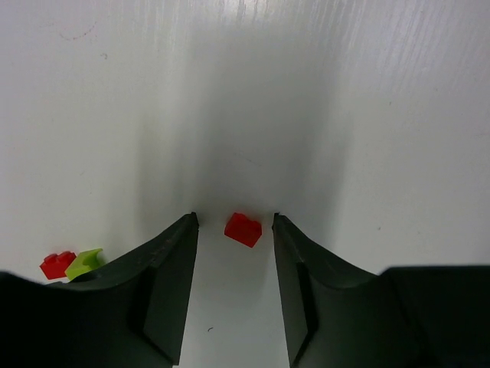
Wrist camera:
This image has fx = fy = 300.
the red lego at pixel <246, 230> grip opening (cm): 1.2
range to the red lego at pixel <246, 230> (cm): 14.7
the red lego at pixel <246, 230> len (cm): 1.7
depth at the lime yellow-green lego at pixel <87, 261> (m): 0.152
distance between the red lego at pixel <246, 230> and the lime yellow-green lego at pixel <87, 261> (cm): 8.3
